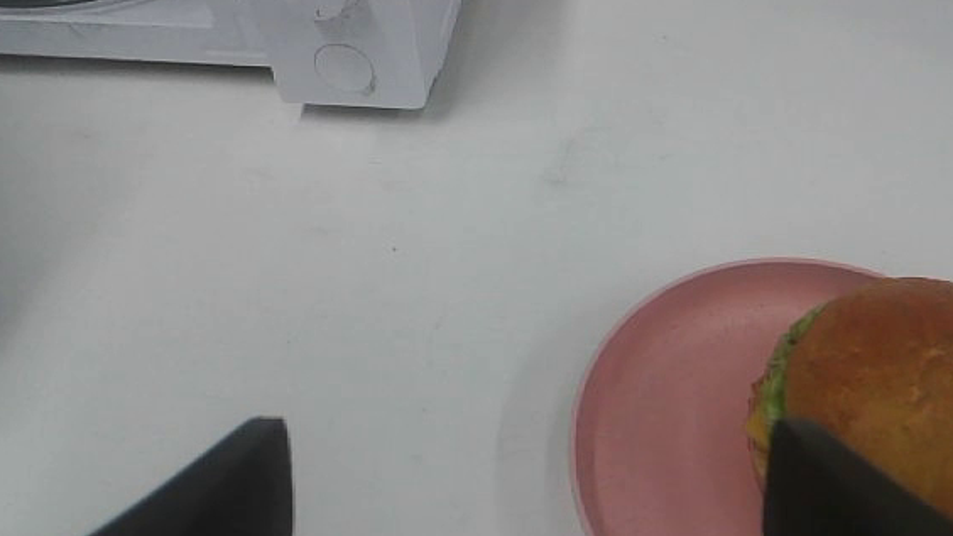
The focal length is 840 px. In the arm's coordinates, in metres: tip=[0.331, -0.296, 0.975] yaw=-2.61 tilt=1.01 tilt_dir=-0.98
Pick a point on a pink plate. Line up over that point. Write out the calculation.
Pink plate: pixel (668, 492)
Where the gripper would land: below the image
Error right in the image ≈ 0.041 m
Error up in the image ≈ 0.087 m
Image right, in the arm's axes = (cos(yaw), sin(yaw)) = (cos(-2.61), sin(-2.61)) = (-0.862, -0.507)
Image up, in the arm's axes = (-sin(yaw), cos(yaw)) = (0.507, -0.862)
Move = error right × image right + error up × image up = 0.041 × (-0.862, -0.507) + 0.087 × (0.507, -0.862) = (0.009, -0.096) m
New position = tip + move = (0.331, -0.296) + (0.009, -0.096) = (0.340, -0.392) m
Distance to move = √(0.009² + (-0.096)²) = 0.096 m
Lined up to begin with (within 0.02 m)? 0.096 ≥ 0.02, so no
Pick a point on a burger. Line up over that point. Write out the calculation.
Burger: pixel (938, 382)
Where the gripper would land: below the image
Error right in the image ≈ 0.122 m
Error up in the image ≈ 0.084 m
Image right, in the arm's axes = (cos(yaw), sin(yaw)) = (cos(-2.61), sin(-2.61)) = (-0.862, -0.507)
Image up, in the arm's axes = (-sin(yaw), cos(yaw)) = (0.507, -0.862)
Move = error right × image right + error up × image up = 0.122 × (-0.862, -0.507) + 0.084 × (0.507, -0.862) = (-0.063, -0.134) m
New position = tip + move = (0.331, -0.296) + (-0.063, -0.134) = (0.268, -0.430) m
Distance to move = √((-0.063)² + (-0.134)²) = 0.148 m
Lined up to begin with (within 0.02 m)? 0.148 ≥ 0.02, so no
